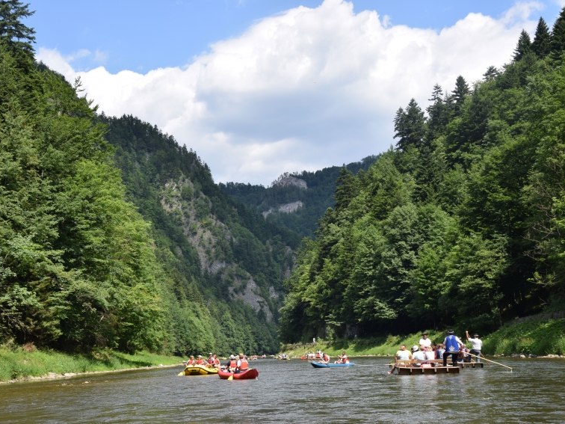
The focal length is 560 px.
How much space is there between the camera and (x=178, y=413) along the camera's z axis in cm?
2000

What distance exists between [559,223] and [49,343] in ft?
131

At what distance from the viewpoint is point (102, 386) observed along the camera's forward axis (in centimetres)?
3216

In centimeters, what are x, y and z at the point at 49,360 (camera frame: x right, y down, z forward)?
(-1696, 1084, 4078)

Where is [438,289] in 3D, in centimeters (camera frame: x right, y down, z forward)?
(1877, 928, 6836)

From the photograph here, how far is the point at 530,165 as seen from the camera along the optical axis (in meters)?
59.6

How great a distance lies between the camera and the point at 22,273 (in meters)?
38.7

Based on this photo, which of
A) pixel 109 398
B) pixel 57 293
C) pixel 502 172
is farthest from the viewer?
pixel 502 172

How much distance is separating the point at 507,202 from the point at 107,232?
134 feet

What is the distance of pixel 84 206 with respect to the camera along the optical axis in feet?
152

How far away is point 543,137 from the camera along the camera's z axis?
5334 cm

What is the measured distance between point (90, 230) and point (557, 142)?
39815 millimetres

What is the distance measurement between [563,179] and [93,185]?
4037 cm

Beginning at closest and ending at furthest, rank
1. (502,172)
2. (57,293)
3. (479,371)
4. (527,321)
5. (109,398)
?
(109,398) → (479,371) → (57,293) → (527,321) → (502,172)

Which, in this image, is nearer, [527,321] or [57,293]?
[57,293]

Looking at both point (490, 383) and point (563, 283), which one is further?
point (563, 283)

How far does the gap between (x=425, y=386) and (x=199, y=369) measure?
25.6 meters

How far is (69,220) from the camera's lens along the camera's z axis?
151 feet

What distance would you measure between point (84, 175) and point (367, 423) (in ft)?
133

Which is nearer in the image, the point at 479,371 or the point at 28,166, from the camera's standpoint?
the point at 479,371

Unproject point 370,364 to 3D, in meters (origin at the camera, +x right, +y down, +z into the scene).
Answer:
(8.27, 14.37, 53.32)

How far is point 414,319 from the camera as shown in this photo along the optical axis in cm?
7961

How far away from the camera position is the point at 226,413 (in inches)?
771
